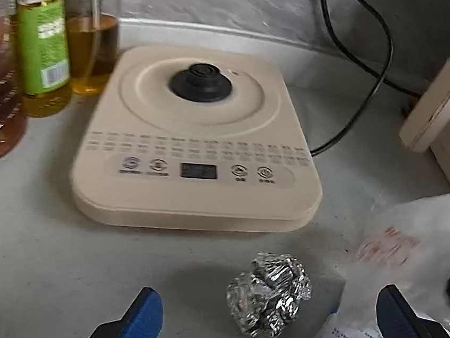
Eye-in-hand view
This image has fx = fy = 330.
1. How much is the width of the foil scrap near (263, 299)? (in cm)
about 4.5 centimeters
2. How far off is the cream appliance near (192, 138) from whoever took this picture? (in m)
about 0.227 meters
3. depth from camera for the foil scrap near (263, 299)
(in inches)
about 5.9 inches
